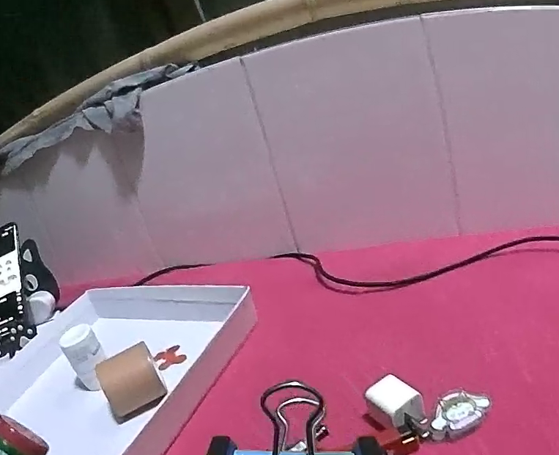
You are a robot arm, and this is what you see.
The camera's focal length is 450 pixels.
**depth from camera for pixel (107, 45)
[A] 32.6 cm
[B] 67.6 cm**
B

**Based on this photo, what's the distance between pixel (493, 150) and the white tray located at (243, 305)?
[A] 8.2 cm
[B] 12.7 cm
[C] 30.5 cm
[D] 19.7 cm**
C

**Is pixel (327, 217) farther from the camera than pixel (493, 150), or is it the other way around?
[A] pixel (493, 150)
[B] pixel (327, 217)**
B

